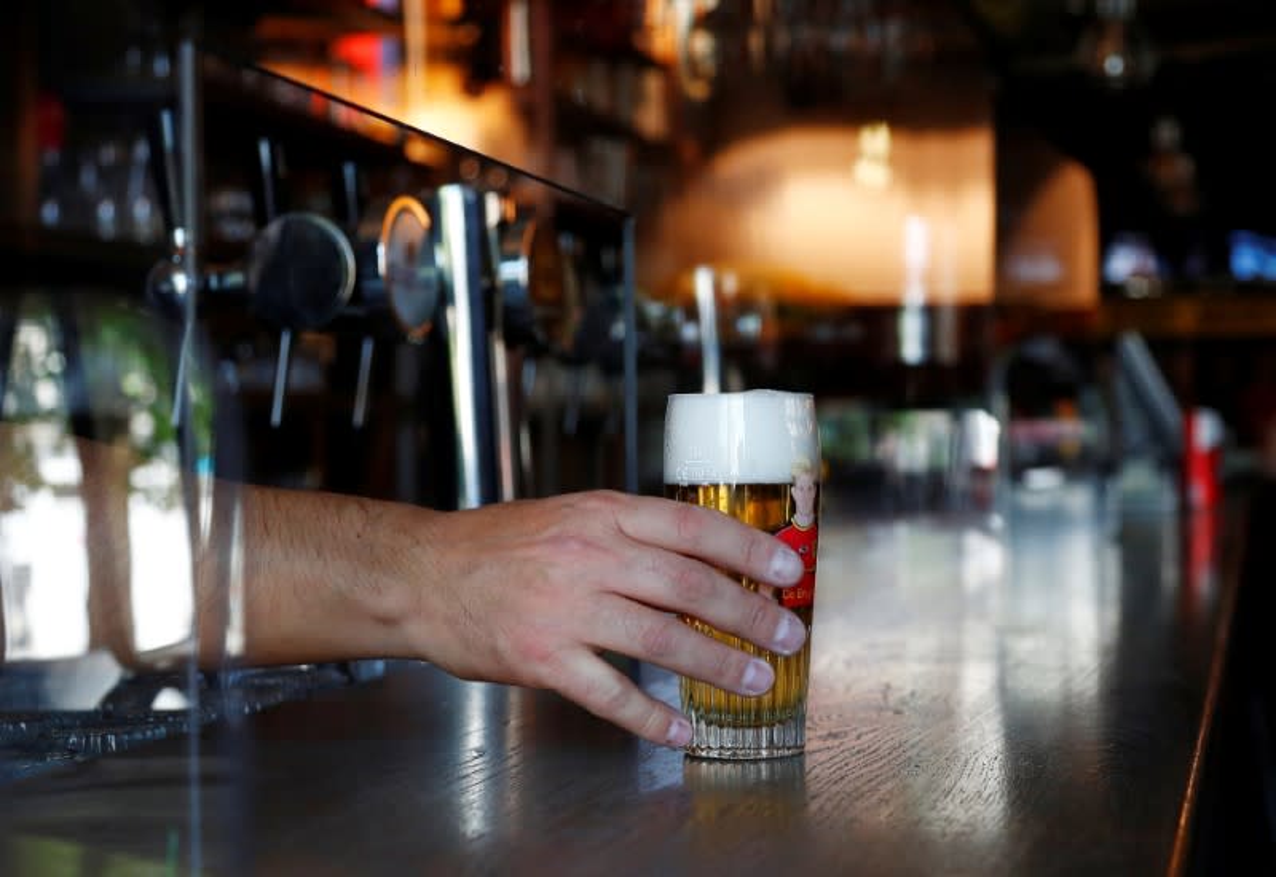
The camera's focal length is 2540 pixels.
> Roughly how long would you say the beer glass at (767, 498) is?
Best guess, 15.8cm.
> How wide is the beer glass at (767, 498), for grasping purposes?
6.9cm wide.
